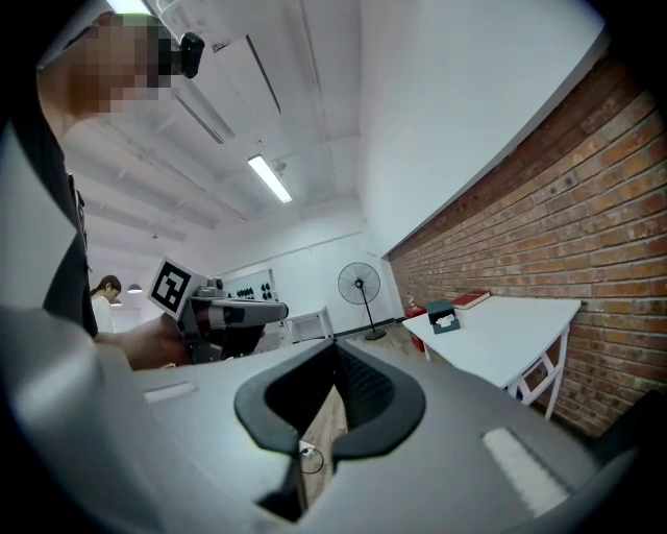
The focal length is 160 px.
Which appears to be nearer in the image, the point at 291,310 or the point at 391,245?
the point at 391,245

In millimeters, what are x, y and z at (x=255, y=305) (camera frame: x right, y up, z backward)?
(-108, -56, -195)

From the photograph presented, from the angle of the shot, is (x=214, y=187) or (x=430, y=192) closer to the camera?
(x=430, y=192)

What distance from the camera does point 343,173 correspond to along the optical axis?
2.929 meters

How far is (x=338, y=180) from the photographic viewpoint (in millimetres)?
3152

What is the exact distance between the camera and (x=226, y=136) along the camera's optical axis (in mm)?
1197

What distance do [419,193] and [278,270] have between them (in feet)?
10.847

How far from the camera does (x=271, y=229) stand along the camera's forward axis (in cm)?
373.8

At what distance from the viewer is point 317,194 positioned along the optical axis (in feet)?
11.615

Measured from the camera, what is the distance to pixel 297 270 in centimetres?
357.2

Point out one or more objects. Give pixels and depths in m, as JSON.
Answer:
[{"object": "box", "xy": [445, 323], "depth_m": 0.647}]

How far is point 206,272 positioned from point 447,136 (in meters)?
5.588

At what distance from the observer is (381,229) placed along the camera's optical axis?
8.442ft

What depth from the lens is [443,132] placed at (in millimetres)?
628

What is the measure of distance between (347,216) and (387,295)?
2006mm

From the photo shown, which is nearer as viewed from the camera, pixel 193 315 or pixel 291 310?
pixel 193 315

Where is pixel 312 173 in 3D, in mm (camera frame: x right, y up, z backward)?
(-464, 1745, -2786)

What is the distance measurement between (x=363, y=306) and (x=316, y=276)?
4.021 ft
